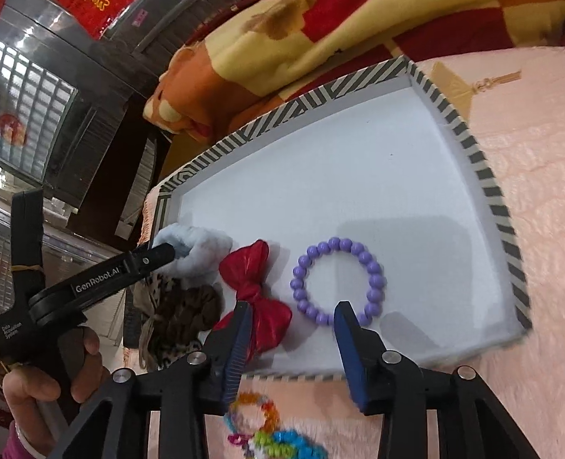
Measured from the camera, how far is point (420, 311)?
0.441 feet

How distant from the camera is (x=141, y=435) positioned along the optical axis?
0.047 meters

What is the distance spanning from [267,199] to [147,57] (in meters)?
0.531

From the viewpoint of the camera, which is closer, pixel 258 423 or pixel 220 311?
pixel 258 423

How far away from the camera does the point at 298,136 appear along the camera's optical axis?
0.246 metres

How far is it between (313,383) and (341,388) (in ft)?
0.072

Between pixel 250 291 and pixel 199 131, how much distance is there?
0.748 feet

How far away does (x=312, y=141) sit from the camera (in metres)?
0.234

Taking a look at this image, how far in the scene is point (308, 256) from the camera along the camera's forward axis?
189 millimetres

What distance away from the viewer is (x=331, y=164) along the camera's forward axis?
8.36 inches

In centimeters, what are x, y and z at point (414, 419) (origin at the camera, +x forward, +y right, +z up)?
(4.6, 3.4, -4.9)

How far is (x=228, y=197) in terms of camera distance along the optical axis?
0.276 m

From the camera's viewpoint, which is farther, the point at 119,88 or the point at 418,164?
the point at 119,88

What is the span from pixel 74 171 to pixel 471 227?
1162mm

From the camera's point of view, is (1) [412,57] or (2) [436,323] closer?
(2) [436,323]

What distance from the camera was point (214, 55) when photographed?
0.236 meters

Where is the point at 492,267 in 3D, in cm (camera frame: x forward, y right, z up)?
(11.6, 12.7, -2.1)

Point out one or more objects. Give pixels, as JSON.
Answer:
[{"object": "purple bracelet", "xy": [338, 282]}]
